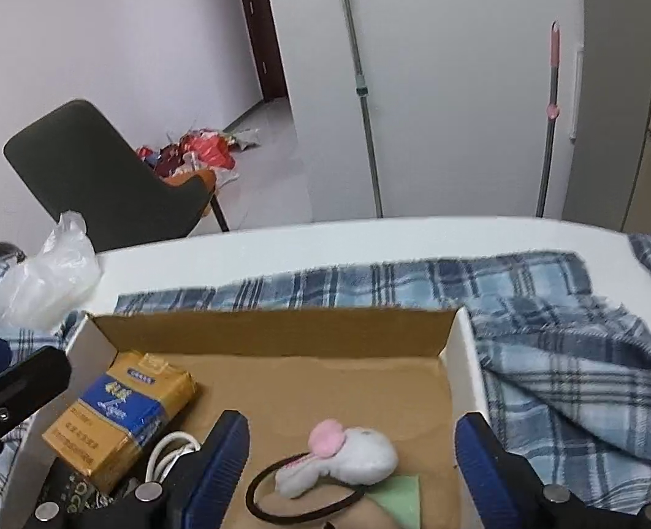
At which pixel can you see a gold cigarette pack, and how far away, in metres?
(124,418), 0.166 metres

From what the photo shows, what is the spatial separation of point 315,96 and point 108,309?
3.481 feet

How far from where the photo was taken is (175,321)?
0.698ft

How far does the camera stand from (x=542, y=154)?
1081mm

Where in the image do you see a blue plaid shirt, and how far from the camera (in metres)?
[625,388], 0.135 metres

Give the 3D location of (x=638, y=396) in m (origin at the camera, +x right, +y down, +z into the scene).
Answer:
(0.154, 0.059, 0.129)

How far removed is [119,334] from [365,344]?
0.549 ft

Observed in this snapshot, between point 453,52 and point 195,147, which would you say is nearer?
point 453,52

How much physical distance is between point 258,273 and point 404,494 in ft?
0.68

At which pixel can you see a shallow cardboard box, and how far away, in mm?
(276,339), 209 mm

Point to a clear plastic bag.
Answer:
(43, 277)

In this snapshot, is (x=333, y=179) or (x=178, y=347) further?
(x=333, y=179)

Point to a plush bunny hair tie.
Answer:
[338, 455]

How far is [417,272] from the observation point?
0.26 meters

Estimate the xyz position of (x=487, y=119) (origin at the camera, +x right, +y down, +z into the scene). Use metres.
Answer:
(0.505, -0.483, 1.074)

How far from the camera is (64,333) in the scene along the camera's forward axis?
25.1 centimetres

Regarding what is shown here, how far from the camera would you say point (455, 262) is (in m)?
0.27

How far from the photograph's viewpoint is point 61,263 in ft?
1.04

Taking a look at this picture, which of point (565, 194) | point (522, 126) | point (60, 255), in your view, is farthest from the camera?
point (565, 194)

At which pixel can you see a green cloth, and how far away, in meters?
[404,491], 0.144 meters

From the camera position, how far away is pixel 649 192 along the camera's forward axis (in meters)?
0.61

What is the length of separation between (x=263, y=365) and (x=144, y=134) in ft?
8.20

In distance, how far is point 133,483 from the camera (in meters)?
0.15
